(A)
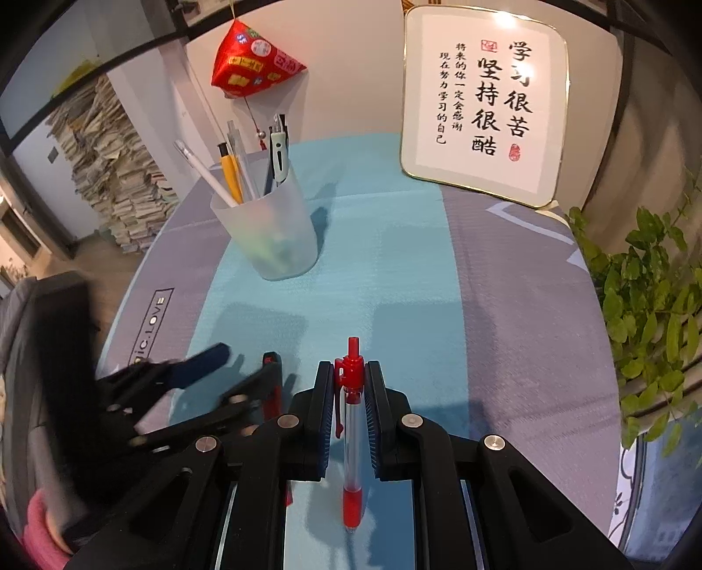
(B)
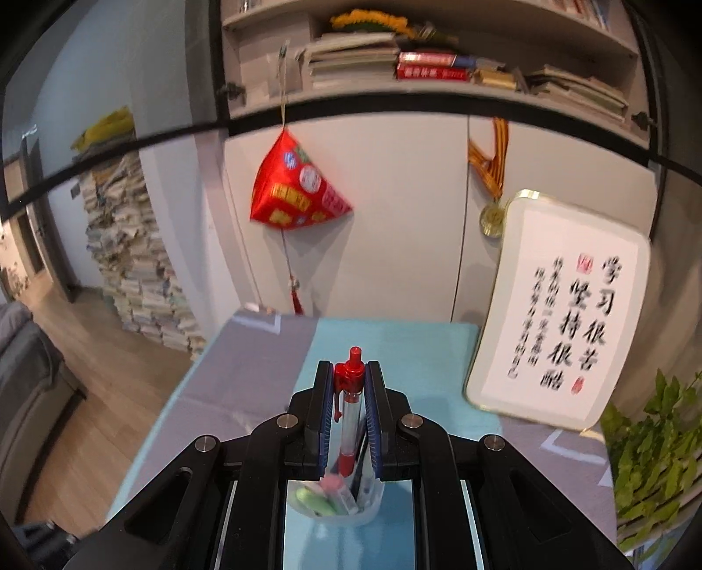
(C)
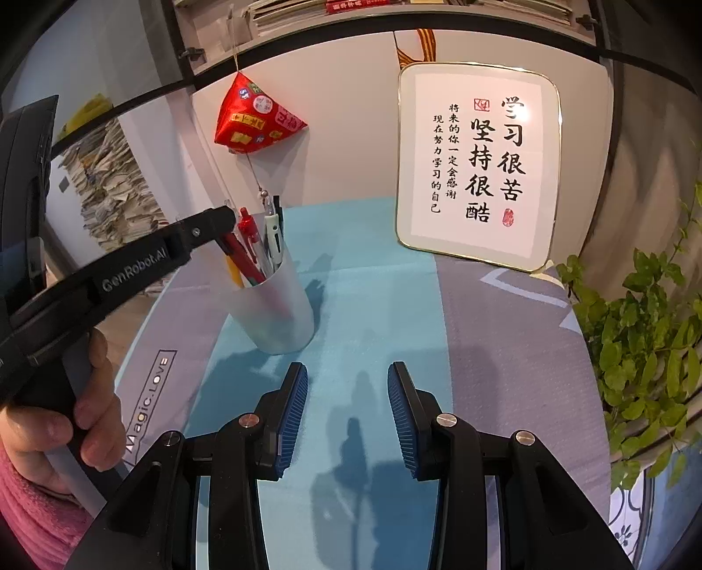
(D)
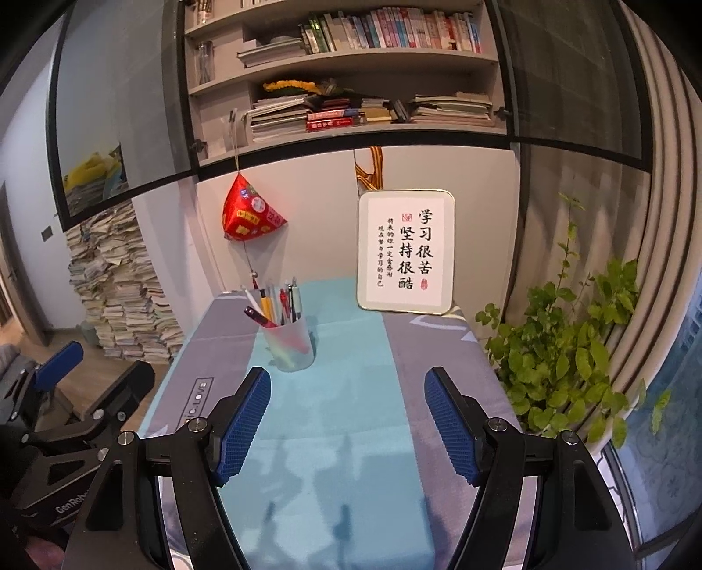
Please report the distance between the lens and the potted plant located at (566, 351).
about 499 mm
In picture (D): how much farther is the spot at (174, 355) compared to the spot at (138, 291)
about 183 mm
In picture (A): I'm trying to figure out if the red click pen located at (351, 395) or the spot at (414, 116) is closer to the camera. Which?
the red click pen located at (351, 395)
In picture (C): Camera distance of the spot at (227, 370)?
about 260 mm
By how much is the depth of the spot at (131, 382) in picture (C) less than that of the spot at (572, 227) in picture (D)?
139 mm
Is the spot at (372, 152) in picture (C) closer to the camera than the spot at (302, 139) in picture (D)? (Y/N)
Y
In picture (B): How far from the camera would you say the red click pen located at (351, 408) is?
about 122 mm
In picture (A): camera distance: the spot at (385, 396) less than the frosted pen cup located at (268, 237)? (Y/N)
Y
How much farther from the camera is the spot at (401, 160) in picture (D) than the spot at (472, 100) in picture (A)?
482 mm
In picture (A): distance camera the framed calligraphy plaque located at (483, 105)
about 212 mm
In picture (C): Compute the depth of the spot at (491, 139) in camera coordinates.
about 227 mm
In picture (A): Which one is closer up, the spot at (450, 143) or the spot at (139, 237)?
the spot at (450, 143)
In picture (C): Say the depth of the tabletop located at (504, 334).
about 225 mm
